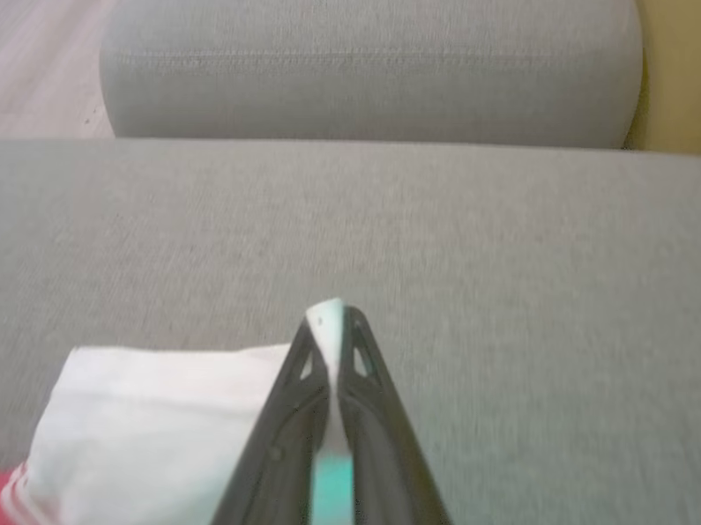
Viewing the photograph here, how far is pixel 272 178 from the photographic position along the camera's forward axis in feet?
0.936

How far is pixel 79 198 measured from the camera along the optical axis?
29.0cm

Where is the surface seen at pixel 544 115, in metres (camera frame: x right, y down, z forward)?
(0.178, -0.135, 0.414)

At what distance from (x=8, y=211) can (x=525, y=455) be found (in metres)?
0.351

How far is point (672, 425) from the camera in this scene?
7.28 inches

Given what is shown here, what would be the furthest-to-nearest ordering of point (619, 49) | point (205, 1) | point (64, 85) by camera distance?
point (64, 85)
point (205, 1)
point (619, 49)

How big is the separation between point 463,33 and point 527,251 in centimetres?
25.4

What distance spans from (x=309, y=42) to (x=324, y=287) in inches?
11.35

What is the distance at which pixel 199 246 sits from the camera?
0.255m

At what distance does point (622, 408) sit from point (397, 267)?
12.1 cm

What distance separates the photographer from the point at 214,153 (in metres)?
0.307

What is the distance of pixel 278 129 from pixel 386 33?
0.135 metres

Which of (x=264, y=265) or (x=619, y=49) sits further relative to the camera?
(x=619, y=49)

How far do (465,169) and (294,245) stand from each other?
11.9cm

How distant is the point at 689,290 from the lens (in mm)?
221

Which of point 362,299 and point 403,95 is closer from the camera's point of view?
point 362,299

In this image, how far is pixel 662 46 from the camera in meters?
0.413

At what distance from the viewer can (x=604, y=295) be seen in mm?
221

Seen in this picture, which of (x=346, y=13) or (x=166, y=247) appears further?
(x=346, y=13)

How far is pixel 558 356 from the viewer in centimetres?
20.4

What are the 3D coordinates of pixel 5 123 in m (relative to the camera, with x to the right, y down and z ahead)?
(-0.816, -0.331, 0.986)

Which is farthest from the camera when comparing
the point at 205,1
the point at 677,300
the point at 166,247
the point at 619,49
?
the point at 205,1

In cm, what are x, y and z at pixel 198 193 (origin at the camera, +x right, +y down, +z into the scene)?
(-10.0, -4.5, 28.2)
